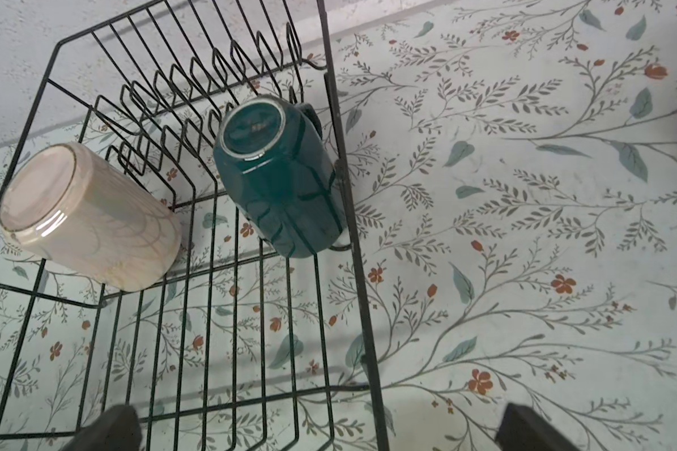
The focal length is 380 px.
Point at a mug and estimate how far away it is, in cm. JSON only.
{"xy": [275, 166], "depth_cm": 24.4}
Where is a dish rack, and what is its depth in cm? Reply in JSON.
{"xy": [237, 353], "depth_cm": 33.3}
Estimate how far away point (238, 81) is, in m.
0.495
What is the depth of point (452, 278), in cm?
30.4
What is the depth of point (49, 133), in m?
0.591
